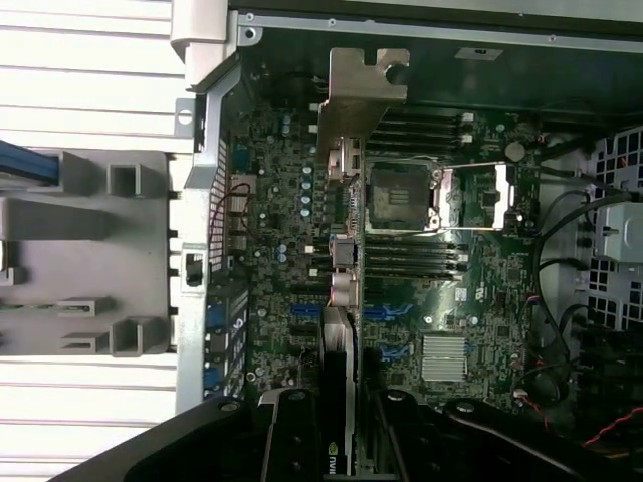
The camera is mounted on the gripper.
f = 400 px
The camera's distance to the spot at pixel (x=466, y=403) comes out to 10 centimeters.
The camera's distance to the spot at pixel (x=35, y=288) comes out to 40 centimeters.
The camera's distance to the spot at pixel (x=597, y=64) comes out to 27 centimeters.
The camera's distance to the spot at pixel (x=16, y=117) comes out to 40 centimeters.
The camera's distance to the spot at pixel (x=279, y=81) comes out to 34 centimeters.
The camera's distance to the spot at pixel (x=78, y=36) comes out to 40 centimeters.
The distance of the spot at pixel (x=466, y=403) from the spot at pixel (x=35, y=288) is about 44 centimeters.
